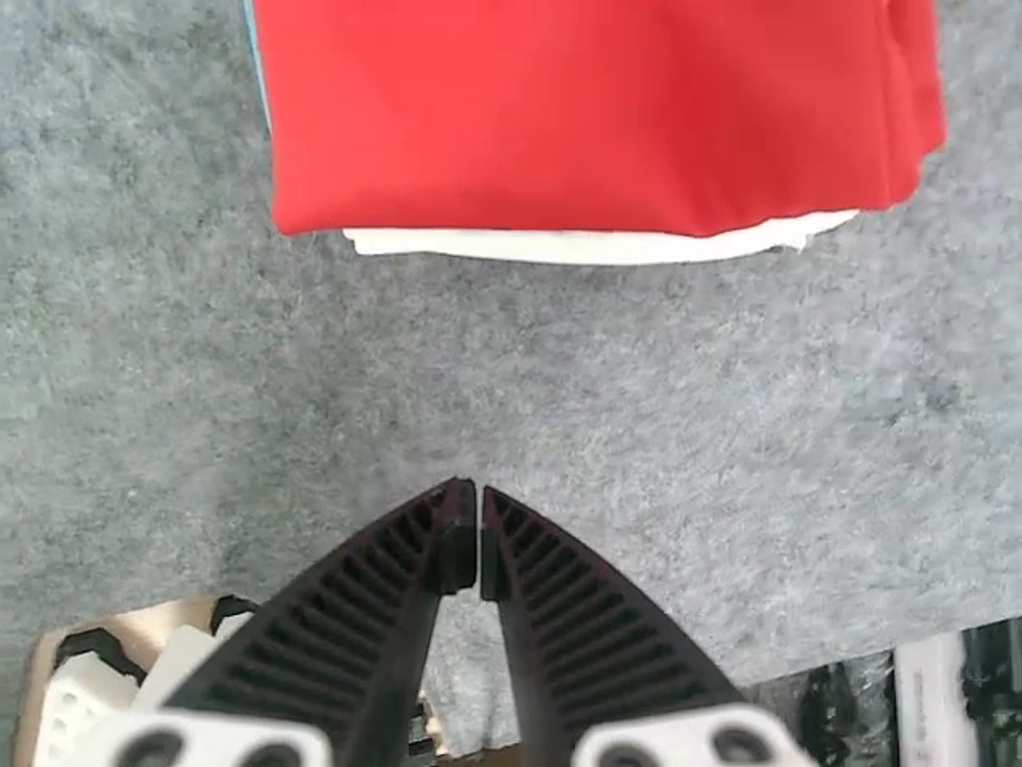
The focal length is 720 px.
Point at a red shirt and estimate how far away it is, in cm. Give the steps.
Location: (590, 114)
Opposite edges: (270, 117), (942, 117)
Apparent size = 942 - 270 = 672 px
True size: about 13.6 cm
Distance = focal length * true size / apparent size = 720 * 13.6 / 672 = 14.6 cm
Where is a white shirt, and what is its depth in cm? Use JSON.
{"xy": [577, 246], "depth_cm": 19.4}
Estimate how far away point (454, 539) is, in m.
0.120
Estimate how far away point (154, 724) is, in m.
0.072
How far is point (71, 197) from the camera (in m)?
0.213
